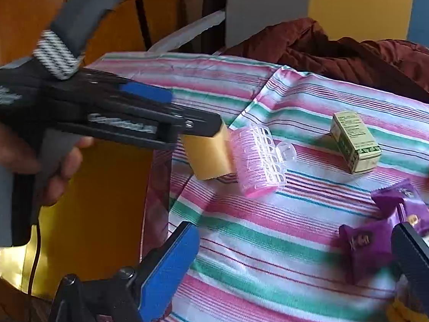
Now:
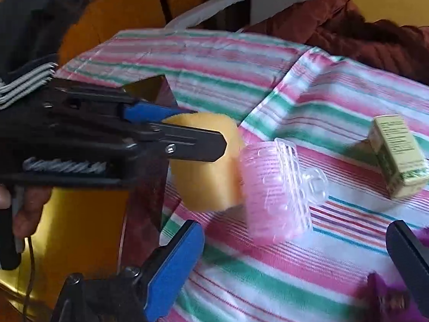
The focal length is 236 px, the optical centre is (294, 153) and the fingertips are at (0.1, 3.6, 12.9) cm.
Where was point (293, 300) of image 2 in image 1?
[282, 250]
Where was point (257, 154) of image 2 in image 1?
[239, 135]
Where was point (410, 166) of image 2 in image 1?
[363, 145]
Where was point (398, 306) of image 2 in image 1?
[364, 242]
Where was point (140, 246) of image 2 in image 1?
[151, 226]
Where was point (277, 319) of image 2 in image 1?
[271, 266]
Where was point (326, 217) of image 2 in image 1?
[301, 188]
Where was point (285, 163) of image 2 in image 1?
[259, 139]
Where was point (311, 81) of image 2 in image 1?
[284, 93]
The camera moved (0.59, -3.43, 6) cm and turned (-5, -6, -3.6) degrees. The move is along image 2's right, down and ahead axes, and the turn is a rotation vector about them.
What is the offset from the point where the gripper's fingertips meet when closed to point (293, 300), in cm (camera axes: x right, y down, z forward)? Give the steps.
In image 1: (282, 250)
Lens distortion: too large to triangulate
Depth by eye ≈ 14.1 cm
Right of the camera ≈ -0.1 cm
Down from the camera ≈ 10.2 cm
From the fingertips = (right, down, depth) − fingertips = (-0.1, 10.2, 14.1) − (0.1, 3.6, 12.9) = (-0.2, 6.6, 1.2) cm
Between the fingers? no
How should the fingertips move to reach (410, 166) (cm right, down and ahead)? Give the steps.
In image 1: (363, 145)
Lens distortion: noticeable, but triangulation still works here
Without the rotation = (363, 145) rotated by (5, 6, 3.6) degrees = (392, 129)
Parallax in y = 129 − 166 = -37 px
Pixels from centre = 129 − 153 = -24 px
Depth = (focal length × move down − pixels from centre × move ahead) ÷ parallax = (236 × (-3.43) − (-24) × 6) ÷ (-37) = (-809.48 − (-144)) ÷ (-37) = -665.48 ÷ (-37) = 18.0 cm
Right of the camera ≈ 9.6 cm
Down from the camera ≈ 1.1 cm
From the fingertips = (right, down, depth) − fingertips = (9.6, 1.1, 18.0) − (0.1, 3.6, 12.9) = (9.5, -2.5, 5.1) cm
Between the fingers? no
